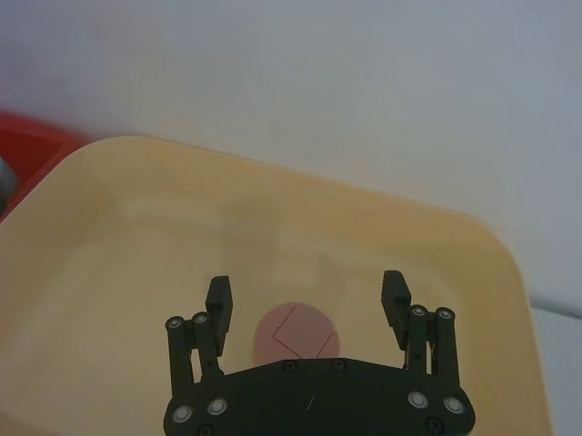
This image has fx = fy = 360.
Prompt: Tell me how far into the scene point (x=319, y=218) sits, measured from the camera. (in cm)
Response: Approx. 31.7 centimetres.

Prompt: How far off is point (x=120, y=118) from point (x=480, y=160) in cm?
Response: Approx. 28.2 centimetres.

Prompt: Of the two, point (x=425, y=213) and point (x=362, y=121), which is closest to the camera?
Response: Point (x=362, y=121).

